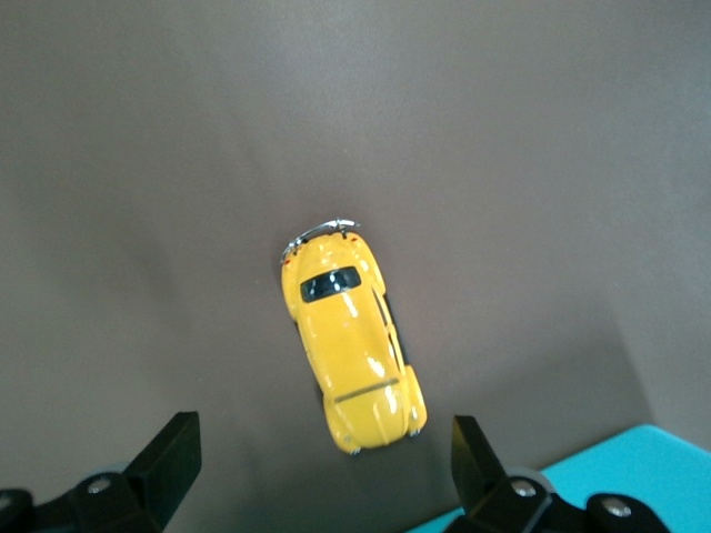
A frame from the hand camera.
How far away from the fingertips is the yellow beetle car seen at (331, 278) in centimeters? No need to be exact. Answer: 6
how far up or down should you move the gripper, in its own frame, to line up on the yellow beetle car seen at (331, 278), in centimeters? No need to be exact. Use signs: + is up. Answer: 5
